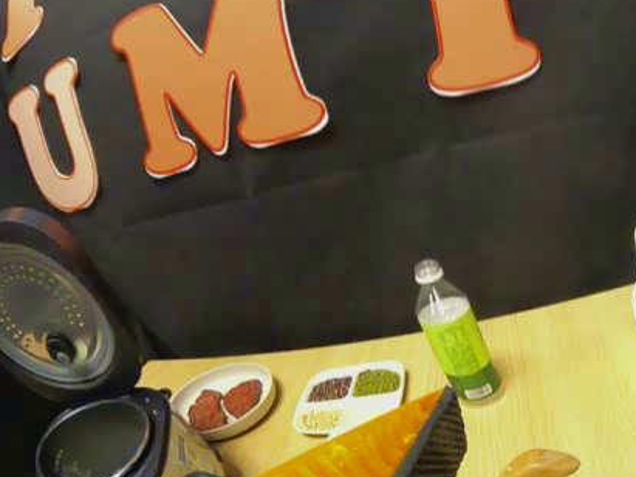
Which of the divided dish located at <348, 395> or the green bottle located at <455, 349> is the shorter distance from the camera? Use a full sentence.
Between the divided dish located at <348, 395> and the green bottle located at <455, 349>, the lens is nearest to the green bottle.
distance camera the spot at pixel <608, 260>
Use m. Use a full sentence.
The camera sees the spot at pixel <608, 260> at a depth of 0.67 m.
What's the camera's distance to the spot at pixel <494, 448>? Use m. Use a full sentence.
In camera coordinates, the spot at pixel <494, 448> has a depth of 0.46 m.
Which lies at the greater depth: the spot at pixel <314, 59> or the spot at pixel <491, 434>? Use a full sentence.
Given the spot at pixel <314, 59> and the spot at pixel <491, 434>, the farther one from the lens is the spot at pixel <314, 59>.
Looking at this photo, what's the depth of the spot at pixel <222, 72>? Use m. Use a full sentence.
From where the picture was taken, the spot at pixel <222, 72> is about 0.73 m away.
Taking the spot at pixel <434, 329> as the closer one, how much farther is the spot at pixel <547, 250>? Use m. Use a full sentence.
Taking the spot at pixel <434, 329> as the reference, the spot at pixel <547, 250> is farther away by 0.18 m.
